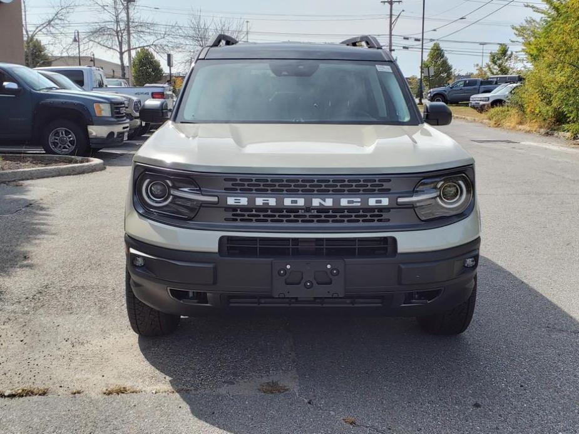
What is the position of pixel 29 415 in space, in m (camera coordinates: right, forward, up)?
(-1.22, 2.87, -0.93)

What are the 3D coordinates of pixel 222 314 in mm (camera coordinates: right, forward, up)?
(-339, 3092, -496)

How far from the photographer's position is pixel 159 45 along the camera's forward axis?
4750cm

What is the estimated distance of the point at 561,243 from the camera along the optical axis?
6.22m

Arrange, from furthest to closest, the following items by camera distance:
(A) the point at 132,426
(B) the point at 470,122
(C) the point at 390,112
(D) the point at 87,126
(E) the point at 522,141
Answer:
1. (B) the point at 470,122
2. (E) the point at 522,141
3. (D) the point at 87,126
4. (C) the point at 390,112
5. (A) the point at 132,426

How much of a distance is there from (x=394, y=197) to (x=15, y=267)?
11.8ft

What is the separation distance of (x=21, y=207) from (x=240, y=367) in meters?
5.22

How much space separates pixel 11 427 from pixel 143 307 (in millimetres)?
966

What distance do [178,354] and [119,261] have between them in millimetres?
2138

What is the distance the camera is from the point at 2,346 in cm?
363

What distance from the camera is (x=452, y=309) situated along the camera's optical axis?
352 cm

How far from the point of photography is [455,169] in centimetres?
313

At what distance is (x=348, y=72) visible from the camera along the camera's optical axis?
4.55m

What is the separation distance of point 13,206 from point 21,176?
85.1 inches

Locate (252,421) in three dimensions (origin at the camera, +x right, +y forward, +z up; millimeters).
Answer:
(-171, 2834, -949)

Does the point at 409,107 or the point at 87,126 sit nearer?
the point at 409,107

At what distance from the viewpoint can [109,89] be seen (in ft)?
57.3

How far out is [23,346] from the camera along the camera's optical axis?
363cm

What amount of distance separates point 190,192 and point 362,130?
1.29 m

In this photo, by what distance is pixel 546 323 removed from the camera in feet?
13.4

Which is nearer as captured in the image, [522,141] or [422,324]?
[422,324]

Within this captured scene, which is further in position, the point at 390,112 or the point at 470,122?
the point at 470,122

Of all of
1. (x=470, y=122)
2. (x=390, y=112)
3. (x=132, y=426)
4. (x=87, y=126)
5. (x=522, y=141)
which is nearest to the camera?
(x=132, y=426)
